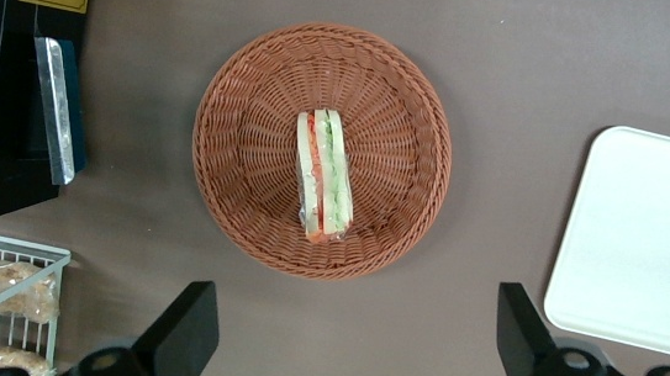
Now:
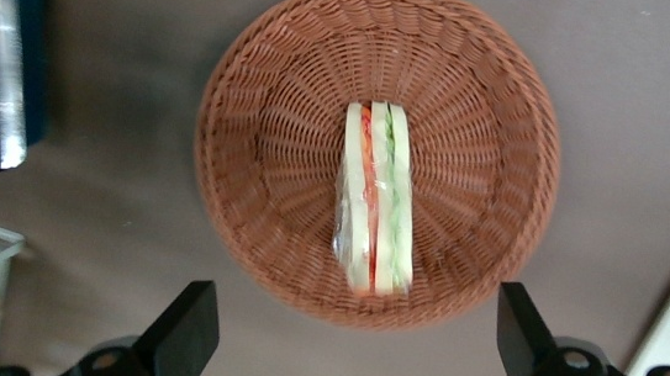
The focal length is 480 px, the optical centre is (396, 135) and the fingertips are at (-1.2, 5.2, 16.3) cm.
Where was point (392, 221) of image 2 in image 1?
[333, 187]
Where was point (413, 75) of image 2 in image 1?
[343, 87]
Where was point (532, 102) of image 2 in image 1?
[422, 94]
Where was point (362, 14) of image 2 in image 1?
[299, 49]
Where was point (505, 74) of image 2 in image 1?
[402, 77]
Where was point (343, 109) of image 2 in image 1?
[296, 118]
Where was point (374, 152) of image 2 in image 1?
[318, 143]
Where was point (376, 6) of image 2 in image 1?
[307, 42]
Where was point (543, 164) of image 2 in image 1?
[438, 137]
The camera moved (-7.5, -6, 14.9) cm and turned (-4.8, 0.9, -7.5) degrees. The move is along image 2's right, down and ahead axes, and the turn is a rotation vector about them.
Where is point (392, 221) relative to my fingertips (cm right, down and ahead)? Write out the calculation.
Same point in image 1: (333, 187)
Lens distortion: small
Without the rotation = (333, 187) rotated by (4.8, -0.9, 7.5) degrees = (322, 138)
Shift in y = 138 - 221 = -83 px
Pixels from centre = 138 - 135 = 3 px
Depth = (focal length · move down - pixels from centre · move ahead) / shift = (480 · (-6) - 3 · 14.9) / (-83) = (-2880 - 44.7) / (-83) = -2924.7 / (-83) = 35.2 cm
Right of the camera = (x - centre x) · depth / focal length = (392 - 396) · 35.2 / 480 = -0.3 cm
Down from the camera = (y - centre y) · depth / focal length = (221 - 135) · 35.2 / 480 = 6.3 cm
Offset = (right, down, depth) - fingertips = (-0.3, 6.3, 35.2) - (-1.2, 5.2, 16.3) = (0.9, 1.1, 18.9) cm
Between the fingers? no
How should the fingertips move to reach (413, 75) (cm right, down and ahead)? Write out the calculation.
Same point in image 1: (343, 87)
Lens distortion: small
Without the rotation = (343, 87) rotated by (4.8, -0.9, 7.5) degrees = (344, 39)
Shift in x = 344 - 413 = -69 px
Pixels from centre = 344 - 396 = -52 px
Depth = (focal length · move right - pixels from centre · move ahead) / shift = (480 · (-7.5) - (-52) · 14.9) / (-69) = (-3600 - (-774.8)) / (-69) = -2825.2 / (-69) = 40.9 cm
Right of the camera = (x - centre x) · depth / focal length = (413 - 396) · 40.9 / 480 = 1.4 cm
Down from the camera = (y - centre y) · depth / focal length = (75 - 135) · 40.9 / 480 = -5.1 cm
Offset = (right, down, depth) - fingertips = (1.4, -5.1, 40.9) - (-1.2, 5.2, 16.3) = (2.6, -10.3, 24.6) cm
Between the fingers? no
